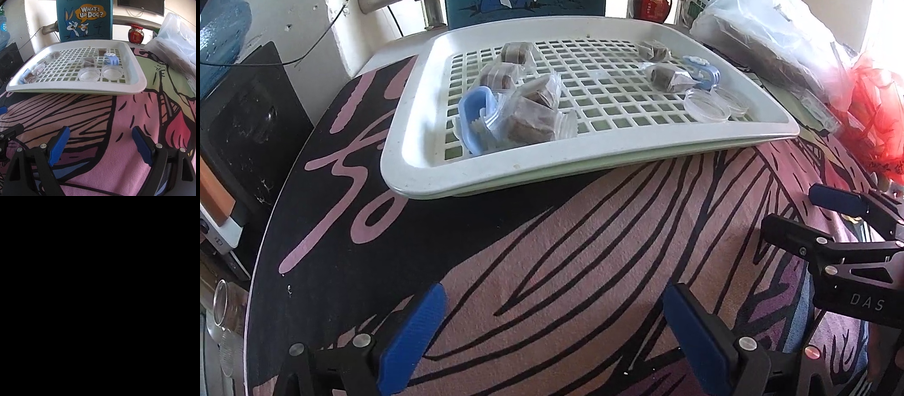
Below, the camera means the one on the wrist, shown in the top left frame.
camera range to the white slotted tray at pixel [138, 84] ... 124 millimeters
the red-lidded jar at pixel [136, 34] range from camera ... 344 millimeters
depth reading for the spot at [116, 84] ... 123 millimeters
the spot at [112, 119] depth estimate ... 129 millimeters
